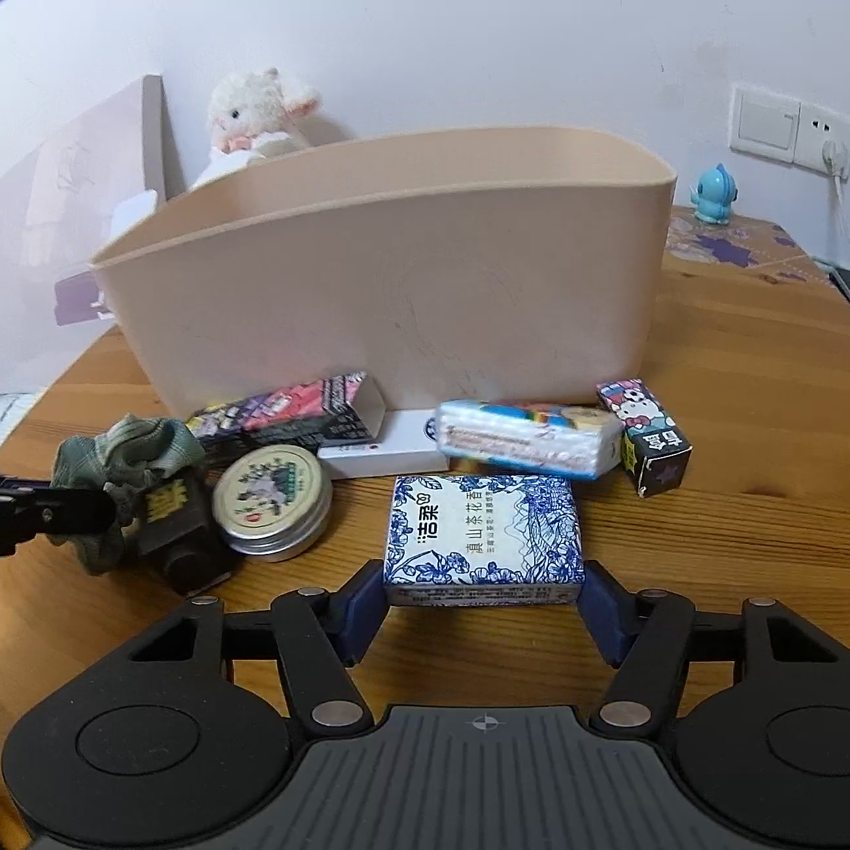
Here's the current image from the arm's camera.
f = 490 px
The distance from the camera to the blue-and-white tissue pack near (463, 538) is 136 mm.
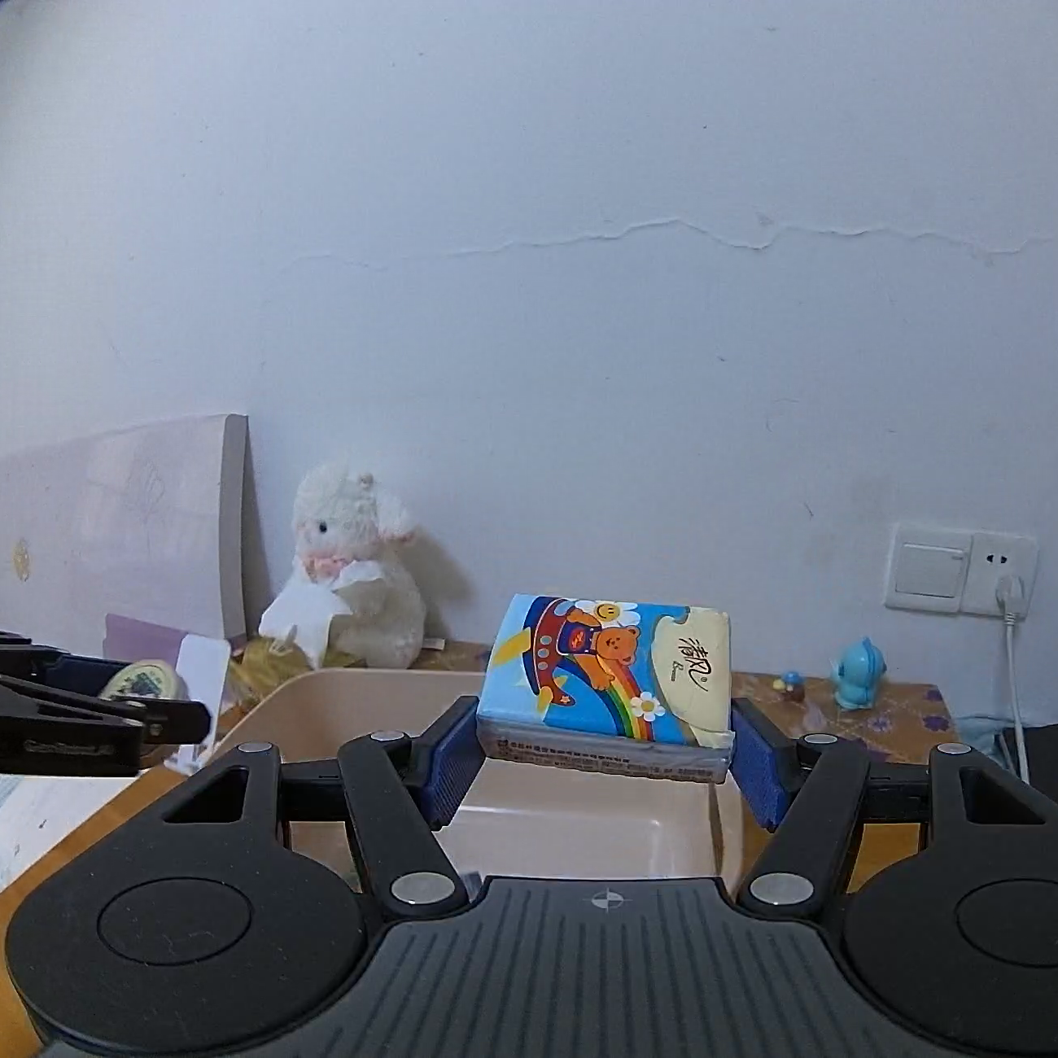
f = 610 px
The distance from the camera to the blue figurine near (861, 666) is 536 mm.
